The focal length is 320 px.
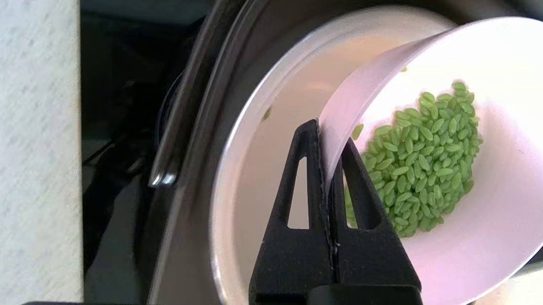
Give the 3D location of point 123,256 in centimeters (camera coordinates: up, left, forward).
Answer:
(-10.0, 14.1, 31.4)

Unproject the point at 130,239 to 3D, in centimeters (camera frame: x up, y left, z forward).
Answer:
(-8.3, 13.3, 31.1)

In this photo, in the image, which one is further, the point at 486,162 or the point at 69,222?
the point at 69,222

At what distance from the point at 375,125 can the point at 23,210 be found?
0.992 ft

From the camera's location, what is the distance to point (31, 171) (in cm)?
28.6

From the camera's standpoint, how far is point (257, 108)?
0.18 meters

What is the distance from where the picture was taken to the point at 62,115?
29.1 centimetres

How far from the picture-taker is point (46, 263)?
298 millimetres

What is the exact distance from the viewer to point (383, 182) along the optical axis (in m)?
0.16

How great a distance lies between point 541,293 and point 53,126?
921mm

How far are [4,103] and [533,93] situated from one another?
1.197 ft

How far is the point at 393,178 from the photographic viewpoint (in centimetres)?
15.8

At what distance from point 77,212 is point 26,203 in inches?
1.54

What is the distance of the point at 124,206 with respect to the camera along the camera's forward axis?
303 mm

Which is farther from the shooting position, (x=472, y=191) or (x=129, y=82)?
(x=129, y=82)

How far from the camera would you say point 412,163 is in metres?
0.16

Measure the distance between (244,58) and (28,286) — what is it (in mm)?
285

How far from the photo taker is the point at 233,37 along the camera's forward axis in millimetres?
180

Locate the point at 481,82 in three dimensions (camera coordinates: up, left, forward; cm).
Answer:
(3.4, -10.2, 14.8)

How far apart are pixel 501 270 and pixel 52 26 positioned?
0.37m
